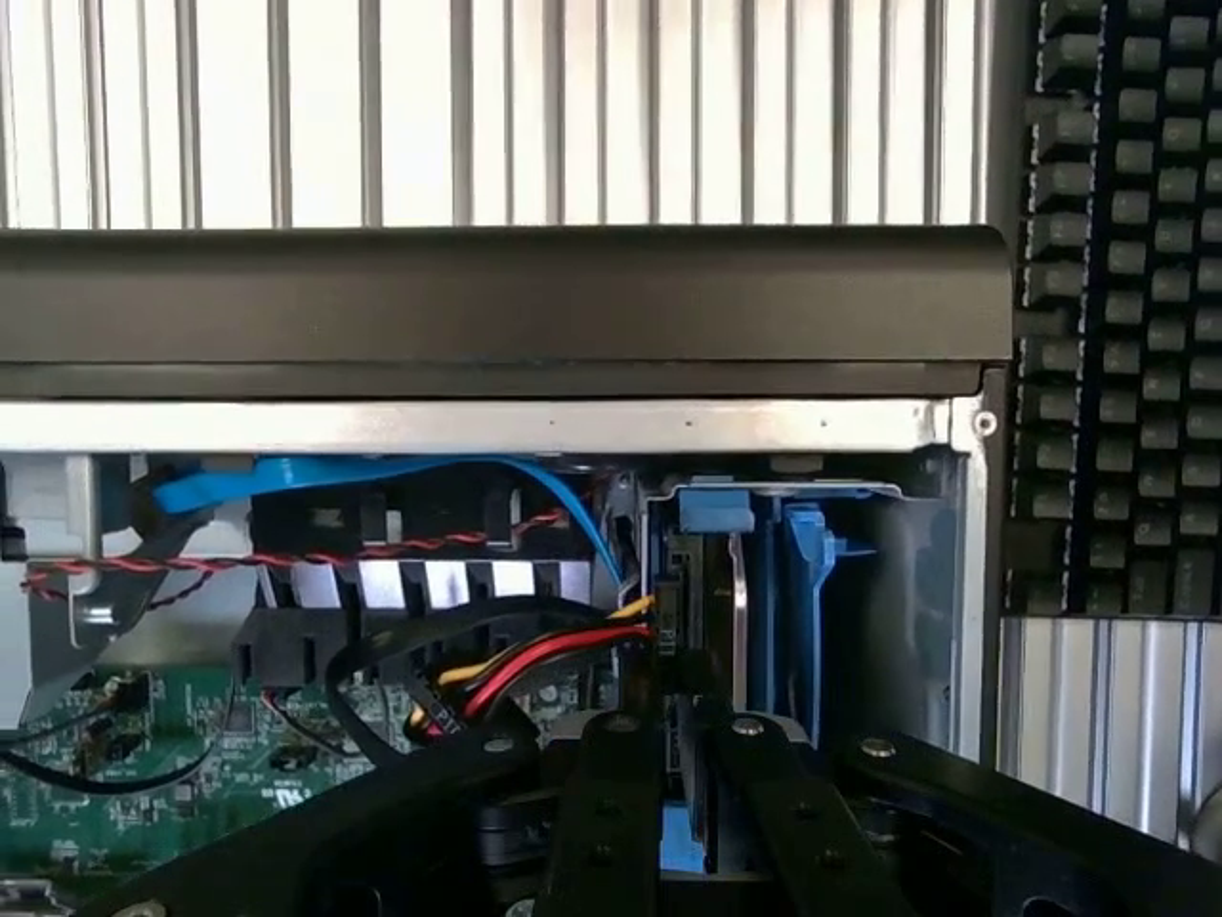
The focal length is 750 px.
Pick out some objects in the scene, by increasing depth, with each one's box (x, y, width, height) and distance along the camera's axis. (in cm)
blue flat cable: [155, 455, 467, 131]; 16.5 cm
black keyboard: [1008, 0, 214, 619]; 29.3 cm
green circuit board: [0, 669, 579, 227]; 31.9 cm

